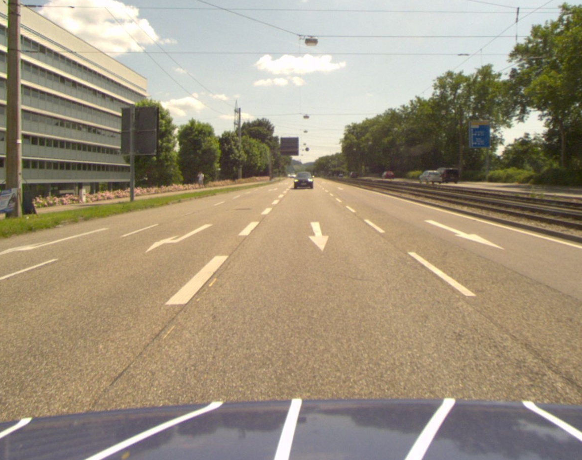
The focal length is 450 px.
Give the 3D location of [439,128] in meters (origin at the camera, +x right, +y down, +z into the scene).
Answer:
(24.49, -16.69, 72.08)

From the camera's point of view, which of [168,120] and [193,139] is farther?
[193,139]

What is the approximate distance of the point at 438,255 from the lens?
8.77 m

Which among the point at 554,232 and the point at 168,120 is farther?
the point at 168,120

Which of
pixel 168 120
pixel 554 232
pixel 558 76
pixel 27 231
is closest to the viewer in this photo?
pixel 554 232

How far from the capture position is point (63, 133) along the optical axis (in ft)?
232

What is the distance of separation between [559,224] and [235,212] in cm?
1199

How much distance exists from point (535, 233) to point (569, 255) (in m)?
2.47

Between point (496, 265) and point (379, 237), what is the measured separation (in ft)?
12.0

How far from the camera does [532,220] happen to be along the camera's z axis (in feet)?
45.1

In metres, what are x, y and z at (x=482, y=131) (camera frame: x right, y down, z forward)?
(24.65, -12.82, 56.57)

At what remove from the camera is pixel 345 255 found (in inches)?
354

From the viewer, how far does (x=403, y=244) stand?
10073 mm

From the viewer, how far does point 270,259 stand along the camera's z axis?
8.89 metres

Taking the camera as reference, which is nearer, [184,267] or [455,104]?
[184,267]

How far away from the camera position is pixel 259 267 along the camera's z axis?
8.10 meters

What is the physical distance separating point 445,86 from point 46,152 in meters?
60.7

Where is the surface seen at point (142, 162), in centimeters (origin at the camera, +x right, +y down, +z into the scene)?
(-1254, -578, 3796)

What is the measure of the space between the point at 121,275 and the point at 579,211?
51.5ft

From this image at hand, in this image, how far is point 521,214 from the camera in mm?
16422

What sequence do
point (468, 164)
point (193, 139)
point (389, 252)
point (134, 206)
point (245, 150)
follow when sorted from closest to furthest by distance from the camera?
point (389, 252) → point (134, 206) → point (193, 139) → point (245, 150) → point (468, 164)

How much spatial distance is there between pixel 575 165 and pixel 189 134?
4099cm

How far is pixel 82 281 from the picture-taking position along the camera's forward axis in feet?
24.9
